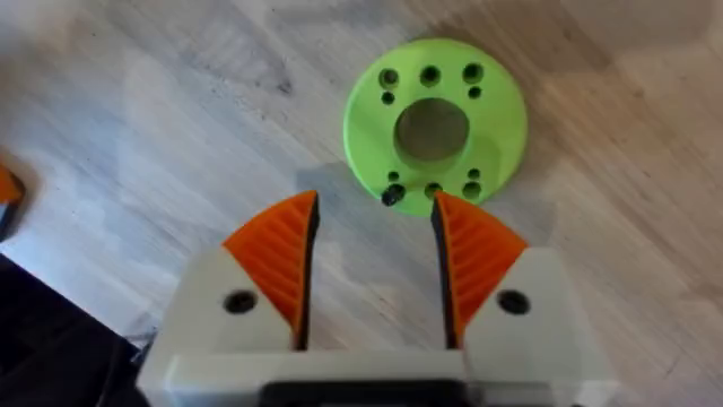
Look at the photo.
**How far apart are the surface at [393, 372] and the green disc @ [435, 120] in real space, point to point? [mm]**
143

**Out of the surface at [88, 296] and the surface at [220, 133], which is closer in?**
surface at [220, 133]

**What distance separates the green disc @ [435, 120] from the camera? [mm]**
218

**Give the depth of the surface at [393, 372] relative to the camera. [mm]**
110

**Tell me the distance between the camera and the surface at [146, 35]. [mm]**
227

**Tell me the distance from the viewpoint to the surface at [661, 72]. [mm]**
197

